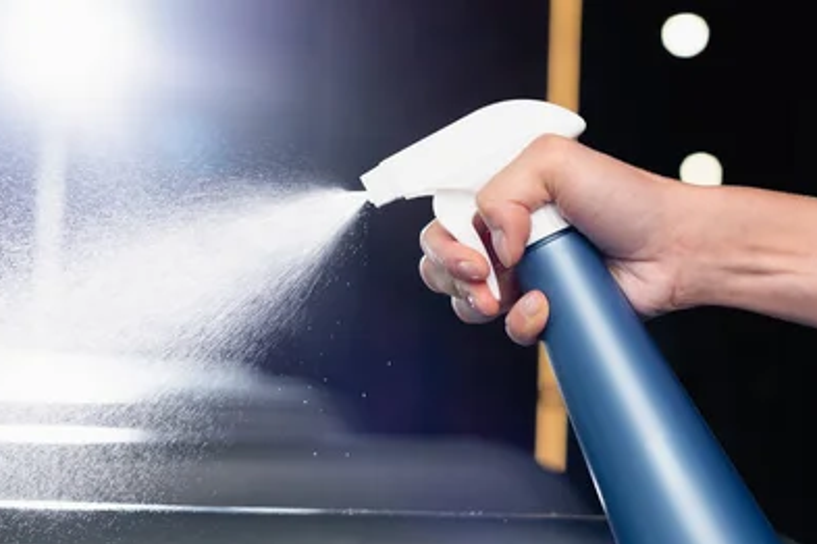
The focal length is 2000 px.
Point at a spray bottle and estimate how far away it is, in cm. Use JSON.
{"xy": [608, 378], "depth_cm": 86.8}
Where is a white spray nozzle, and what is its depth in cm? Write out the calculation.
Pixel: (472, 167)
Opposite edges: (375, 206), (581, 119)
Apparent size = √((581 - 375)² + (206 - 119)²) = 224 px
True size ≈ 10.6 cm
Depth = focal length × true size / apparent size = 2000 × 10.6 / 224 = 94.6 cm
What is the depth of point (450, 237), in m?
0.980
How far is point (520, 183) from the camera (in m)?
0.925
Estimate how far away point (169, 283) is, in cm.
131.7
